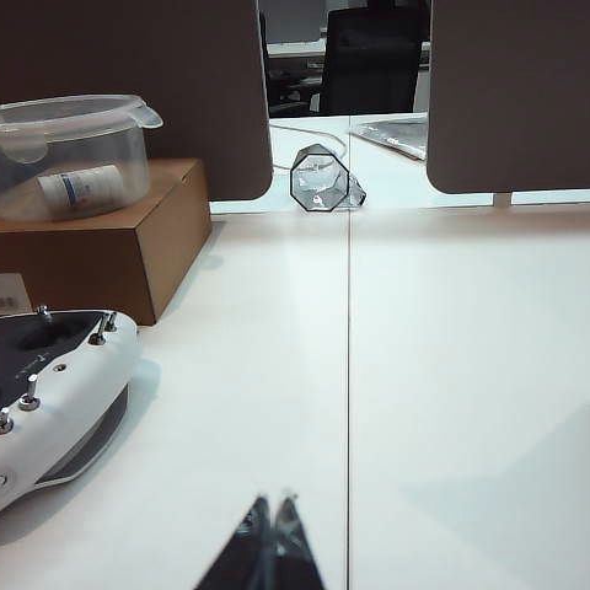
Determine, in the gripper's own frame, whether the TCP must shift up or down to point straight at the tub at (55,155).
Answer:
down
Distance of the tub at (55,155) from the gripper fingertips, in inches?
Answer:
17.3
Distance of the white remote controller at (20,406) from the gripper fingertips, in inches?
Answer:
9.7
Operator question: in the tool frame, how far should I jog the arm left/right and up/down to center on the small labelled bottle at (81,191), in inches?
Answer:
left by 7.9 / down by 2.7
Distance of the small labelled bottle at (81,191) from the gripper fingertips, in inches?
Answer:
17.3
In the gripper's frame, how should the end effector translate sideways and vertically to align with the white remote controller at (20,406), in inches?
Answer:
left by 6.0 / down by 4.3
